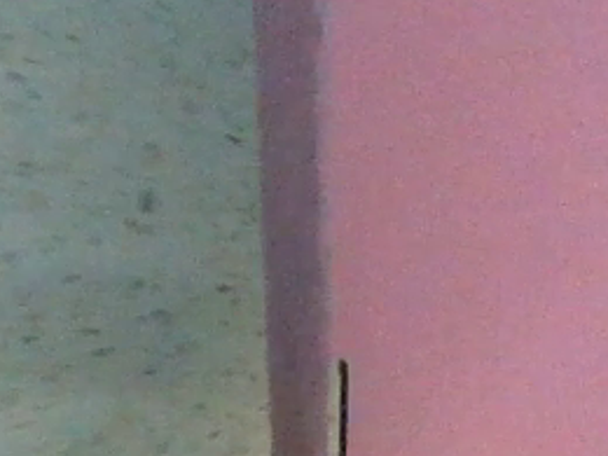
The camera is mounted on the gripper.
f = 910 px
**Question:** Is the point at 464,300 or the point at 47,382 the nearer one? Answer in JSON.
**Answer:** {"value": "point at 464,300"}

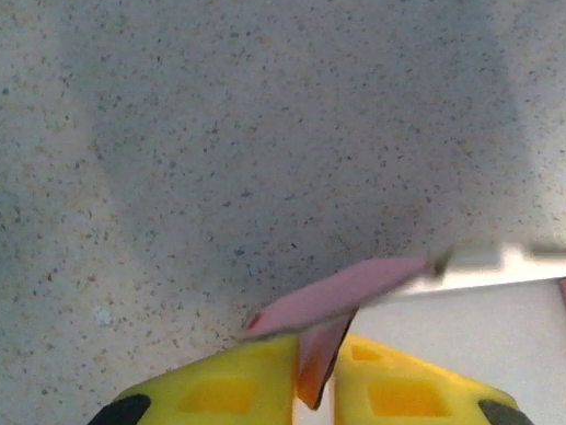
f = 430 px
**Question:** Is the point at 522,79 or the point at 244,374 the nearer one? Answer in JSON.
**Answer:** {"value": "point at 244,374"}

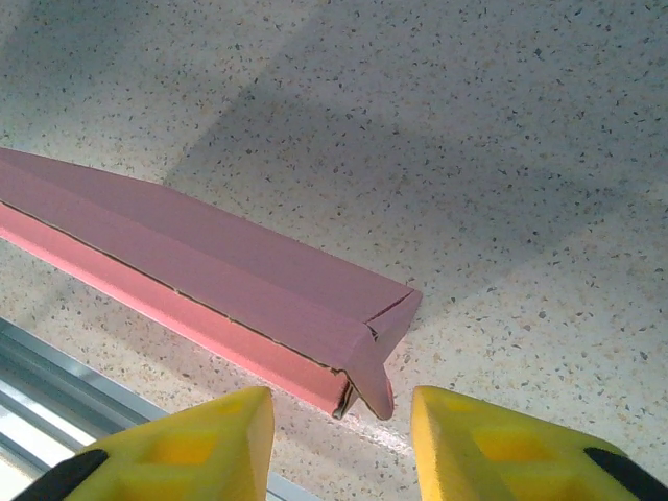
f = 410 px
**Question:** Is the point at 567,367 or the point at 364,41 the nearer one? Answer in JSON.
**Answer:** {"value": "point at 567,367"}

